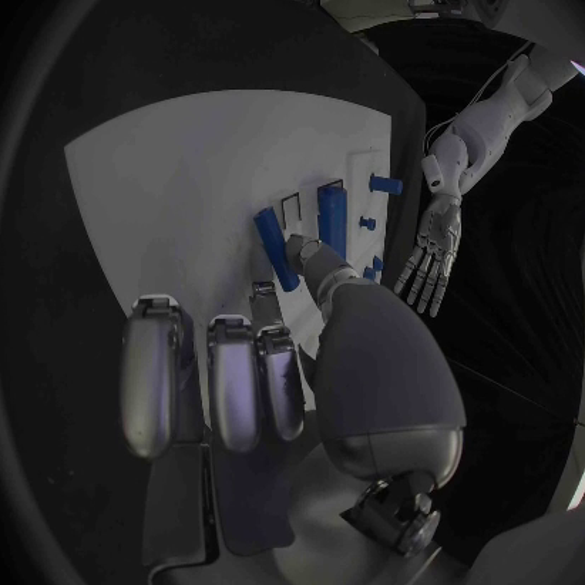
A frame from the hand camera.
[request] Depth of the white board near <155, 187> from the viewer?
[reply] 85 mm.
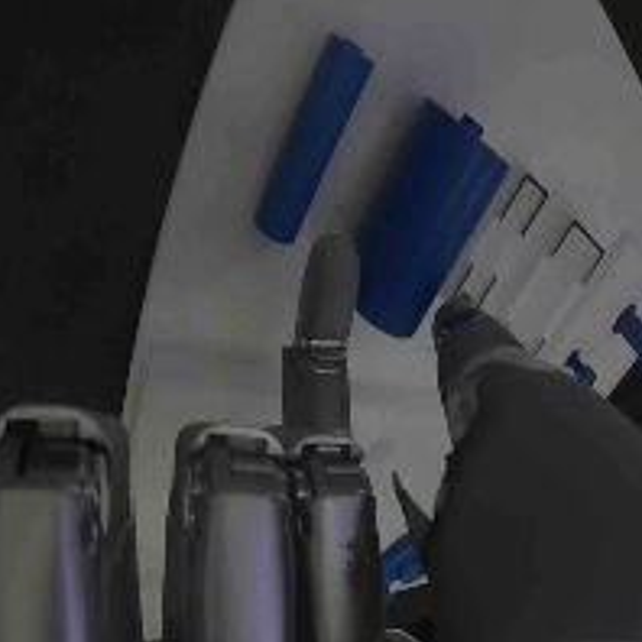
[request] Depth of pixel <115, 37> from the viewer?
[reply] 102 mm.
